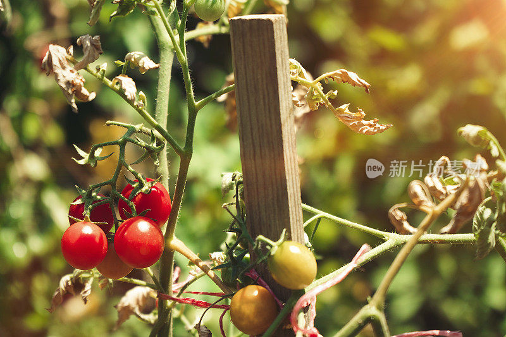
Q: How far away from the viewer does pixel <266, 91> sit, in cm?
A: 41.4
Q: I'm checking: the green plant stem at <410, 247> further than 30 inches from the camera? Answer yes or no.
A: No
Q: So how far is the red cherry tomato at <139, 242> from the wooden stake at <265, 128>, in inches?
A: 4.0
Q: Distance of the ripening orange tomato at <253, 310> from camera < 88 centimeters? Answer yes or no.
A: Yes
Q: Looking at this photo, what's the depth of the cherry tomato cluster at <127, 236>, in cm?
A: 44.2
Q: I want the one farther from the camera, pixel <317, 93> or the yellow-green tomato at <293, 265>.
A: pixel <317, 93>
